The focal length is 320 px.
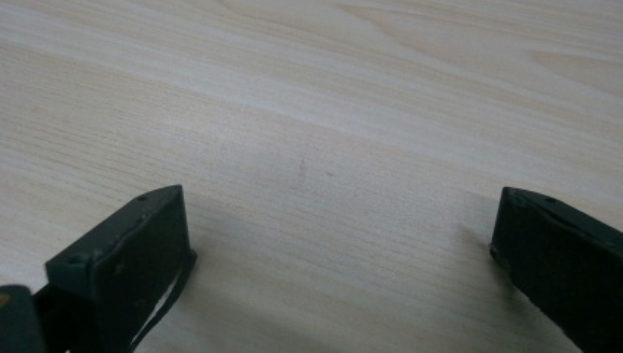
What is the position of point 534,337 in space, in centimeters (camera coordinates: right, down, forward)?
(6.3, 4.6, 9.0)

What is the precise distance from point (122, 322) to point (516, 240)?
3.50 inches

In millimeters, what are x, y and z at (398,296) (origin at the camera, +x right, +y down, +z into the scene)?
(26, 36, 95)

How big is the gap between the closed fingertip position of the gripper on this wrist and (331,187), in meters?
0.004

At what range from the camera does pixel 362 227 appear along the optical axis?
104 mm

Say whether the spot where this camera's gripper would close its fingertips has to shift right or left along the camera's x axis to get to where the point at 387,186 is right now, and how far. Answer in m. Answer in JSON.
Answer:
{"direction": "right", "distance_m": 0.017}

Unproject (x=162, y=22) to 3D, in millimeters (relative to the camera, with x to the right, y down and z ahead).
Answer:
(-69, -71, 147)

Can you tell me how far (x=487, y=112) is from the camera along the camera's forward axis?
0.124 meters

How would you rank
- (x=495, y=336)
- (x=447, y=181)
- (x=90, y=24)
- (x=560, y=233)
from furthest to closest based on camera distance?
1. (x=90, y=24)
2. (x=447, y=181)
3. (x=495, y=336)
4. (x=560, y=233)

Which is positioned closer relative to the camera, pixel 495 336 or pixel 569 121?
pixel 495 336

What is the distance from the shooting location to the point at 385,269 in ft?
0.321

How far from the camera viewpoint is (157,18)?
0.488 feet

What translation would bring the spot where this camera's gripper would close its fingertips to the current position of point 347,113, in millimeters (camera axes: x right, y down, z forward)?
(5, -31, 11)

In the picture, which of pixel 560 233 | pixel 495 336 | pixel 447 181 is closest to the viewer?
pixel 560 233

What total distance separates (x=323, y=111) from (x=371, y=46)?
4.1cm

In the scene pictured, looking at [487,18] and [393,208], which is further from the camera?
[487,18]

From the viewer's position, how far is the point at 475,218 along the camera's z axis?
0.345 ft

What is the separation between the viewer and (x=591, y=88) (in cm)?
12.9

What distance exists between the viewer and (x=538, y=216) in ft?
0.233

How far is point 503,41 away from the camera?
141 mm

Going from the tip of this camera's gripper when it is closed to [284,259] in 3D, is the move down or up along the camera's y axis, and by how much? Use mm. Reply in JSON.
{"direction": "down", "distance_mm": 19}

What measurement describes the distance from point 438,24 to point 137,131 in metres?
0.138

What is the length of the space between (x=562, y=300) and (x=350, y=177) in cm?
6.5

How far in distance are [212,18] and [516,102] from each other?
13.7cm

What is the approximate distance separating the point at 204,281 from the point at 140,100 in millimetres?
78

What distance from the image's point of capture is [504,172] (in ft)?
0.368

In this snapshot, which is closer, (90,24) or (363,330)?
(363,330)
